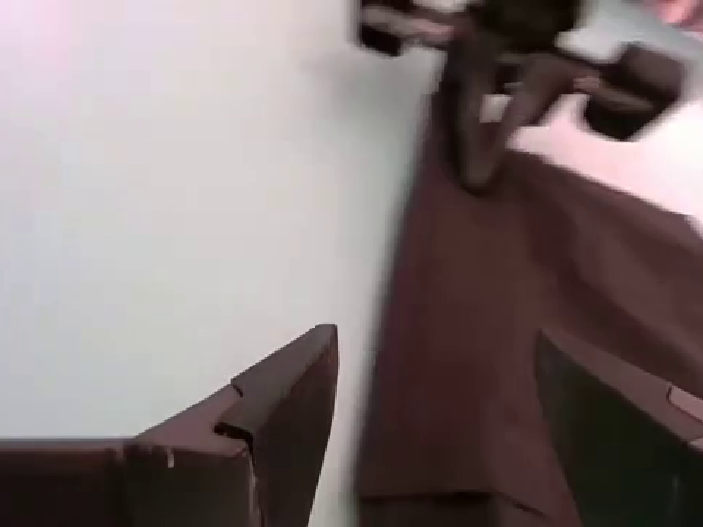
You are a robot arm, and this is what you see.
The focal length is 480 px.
(1) I'd like the distance from the camera to the spot at pixel column 387, row 27. Give it in inches.
Solution: 11.5
(2) Could you estimate how far the spot at pixel column 681, row 422 is from the camera? Give it in inches.
Solution: 2.4
(3) Distance of the spot at pixel column 681, row 422 relative to the spot at pixel column 583, row 412? Give it in inches.
Solution: 0.8
